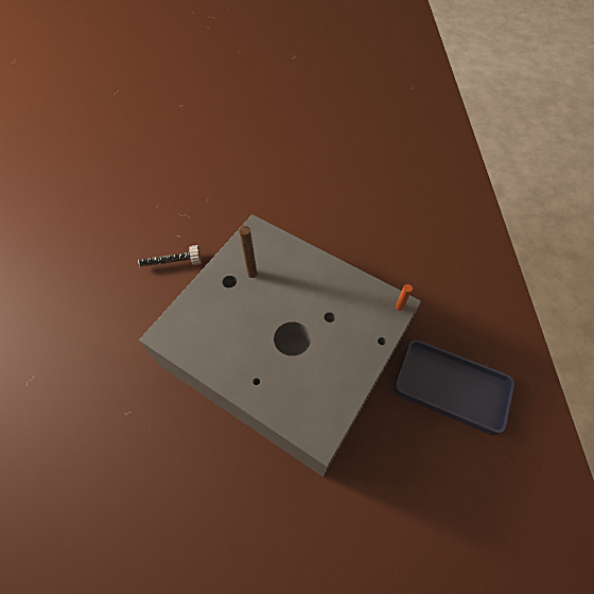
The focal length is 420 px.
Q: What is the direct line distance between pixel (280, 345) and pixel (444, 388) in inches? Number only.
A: 5.6
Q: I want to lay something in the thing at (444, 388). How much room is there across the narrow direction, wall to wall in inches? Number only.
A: 1.8
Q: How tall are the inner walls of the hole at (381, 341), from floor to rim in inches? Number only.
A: 0.3
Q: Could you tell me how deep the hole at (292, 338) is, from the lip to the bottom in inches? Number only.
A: 0.8
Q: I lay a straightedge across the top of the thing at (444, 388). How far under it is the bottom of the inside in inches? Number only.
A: 0.3
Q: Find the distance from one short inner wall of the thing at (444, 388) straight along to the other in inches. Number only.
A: 3.3
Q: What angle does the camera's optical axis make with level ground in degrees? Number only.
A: 60
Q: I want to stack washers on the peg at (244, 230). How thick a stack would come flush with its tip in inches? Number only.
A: 2.2
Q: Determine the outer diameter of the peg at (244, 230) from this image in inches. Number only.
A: 0.3
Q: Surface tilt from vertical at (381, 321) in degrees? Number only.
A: 90
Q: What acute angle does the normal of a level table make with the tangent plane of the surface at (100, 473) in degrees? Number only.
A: 90
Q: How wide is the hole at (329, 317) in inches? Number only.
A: 0.3
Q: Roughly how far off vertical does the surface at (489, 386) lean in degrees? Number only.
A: 90
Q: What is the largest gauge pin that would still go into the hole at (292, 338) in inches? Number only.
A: 1.1
